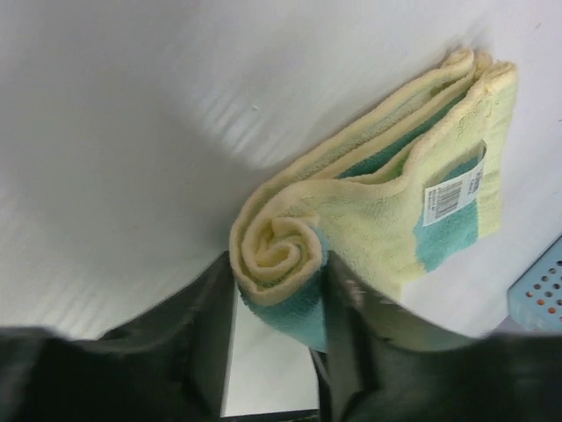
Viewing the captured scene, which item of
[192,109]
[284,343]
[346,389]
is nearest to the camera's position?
[346,389]

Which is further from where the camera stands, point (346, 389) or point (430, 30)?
point (430, 30)

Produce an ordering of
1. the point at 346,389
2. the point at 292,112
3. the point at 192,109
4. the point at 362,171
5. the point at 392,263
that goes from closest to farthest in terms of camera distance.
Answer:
the point at 346,389
the point at 192,109
the point at 292,112
the point at 362,171
the point at 392,263

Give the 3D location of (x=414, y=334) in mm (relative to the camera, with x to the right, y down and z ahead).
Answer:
(25, 23, 70)

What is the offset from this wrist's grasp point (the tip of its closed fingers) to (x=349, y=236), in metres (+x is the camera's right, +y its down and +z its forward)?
(0.031, -0.008, 0.012)

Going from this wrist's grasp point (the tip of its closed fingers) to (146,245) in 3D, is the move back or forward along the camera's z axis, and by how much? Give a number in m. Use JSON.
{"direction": "back", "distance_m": 0.022}

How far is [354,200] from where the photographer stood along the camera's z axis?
15.0cm

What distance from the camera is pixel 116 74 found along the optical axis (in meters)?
0.092

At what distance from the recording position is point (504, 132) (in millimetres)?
192

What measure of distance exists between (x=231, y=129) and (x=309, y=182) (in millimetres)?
37

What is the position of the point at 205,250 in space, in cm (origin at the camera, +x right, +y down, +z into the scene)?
(-2.9, 1.5, 14.5)

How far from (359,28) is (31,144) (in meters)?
0.103

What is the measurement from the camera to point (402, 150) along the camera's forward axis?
0.514 feet

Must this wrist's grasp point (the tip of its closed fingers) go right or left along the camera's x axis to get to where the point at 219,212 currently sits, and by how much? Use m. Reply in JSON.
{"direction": "left", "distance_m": 0.021}

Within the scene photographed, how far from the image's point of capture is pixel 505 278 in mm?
477

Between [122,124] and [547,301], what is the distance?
58.1 centimetres

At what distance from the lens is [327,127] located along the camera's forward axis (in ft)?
0.471

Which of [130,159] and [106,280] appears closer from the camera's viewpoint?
[130,159]

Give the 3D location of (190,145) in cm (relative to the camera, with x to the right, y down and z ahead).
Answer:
(-2.7, -2.0, 11.5)

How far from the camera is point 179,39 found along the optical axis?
9.5 cm

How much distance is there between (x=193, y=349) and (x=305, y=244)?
6.4 centimetres

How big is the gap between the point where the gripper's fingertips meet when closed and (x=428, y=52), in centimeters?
10.2

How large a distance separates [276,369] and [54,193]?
188mm

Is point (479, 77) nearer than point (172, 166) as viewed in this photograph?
No

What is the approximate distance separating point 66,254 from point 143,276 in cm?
2.9

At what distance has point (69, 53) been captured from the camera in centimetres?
8.4

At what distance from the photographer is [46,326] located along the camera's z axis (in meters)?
0.123
